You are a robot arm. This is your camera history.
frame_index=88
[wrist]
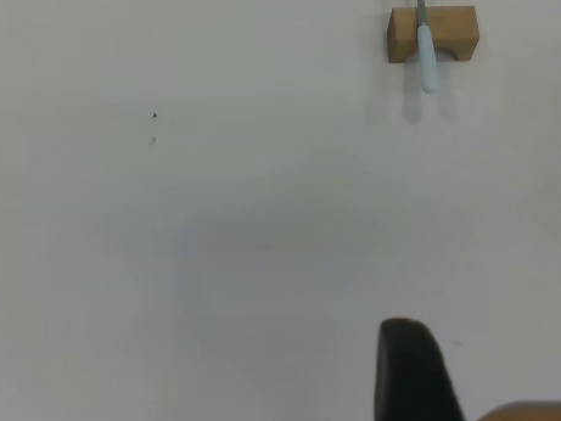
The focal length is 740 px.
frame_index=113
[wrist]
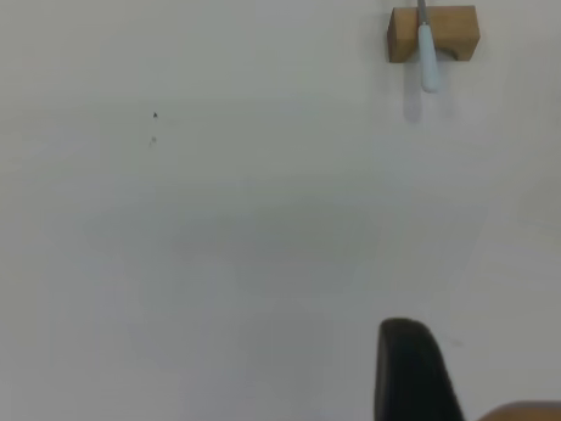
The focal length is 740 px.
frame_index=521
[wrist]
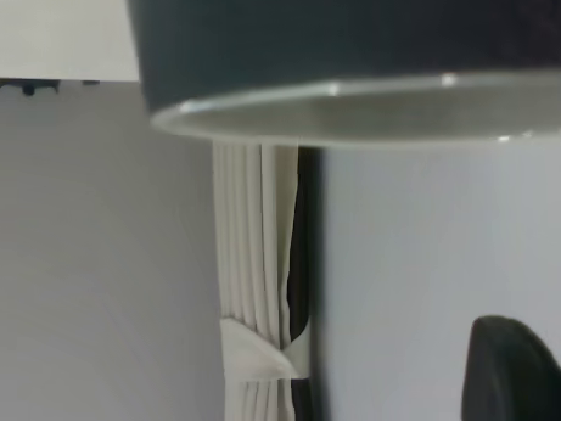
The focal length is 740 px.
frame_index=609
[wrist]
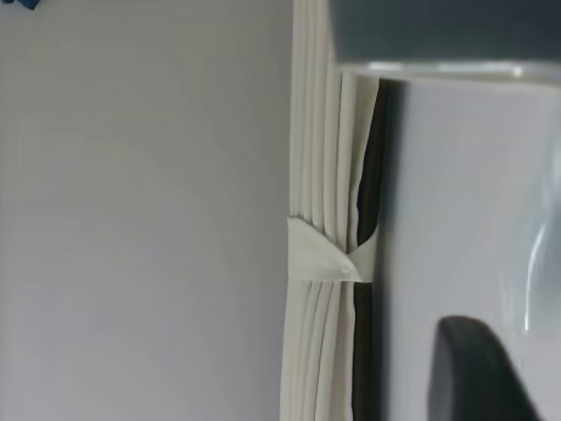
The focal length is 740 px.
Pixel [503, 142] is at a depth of 756 mm.
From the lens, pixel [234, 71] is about 1399 mm away.
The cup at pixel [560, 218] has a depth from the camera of 646 mm.
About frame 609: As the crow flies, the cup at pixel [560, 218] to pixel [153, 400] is 1030 mm.
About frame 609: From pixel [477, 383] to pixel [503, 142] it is 690 mm.
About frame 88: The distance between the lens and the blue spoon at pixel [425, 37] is 528 mm.
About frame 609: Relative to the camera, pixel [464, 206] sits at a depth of 857 mm.
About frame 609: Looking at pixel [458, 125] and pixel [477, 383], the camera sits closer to pixel [477, 383].
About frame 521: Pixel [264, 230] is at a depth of 1160 mm.
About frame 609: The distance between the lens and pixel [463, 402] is 98 mm.
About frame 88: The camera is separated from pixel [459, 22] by 543 mm.
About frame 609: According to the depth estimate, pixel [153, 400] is 1474 mm from the camera.
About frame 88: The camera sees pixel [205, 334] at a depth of 471 mm.
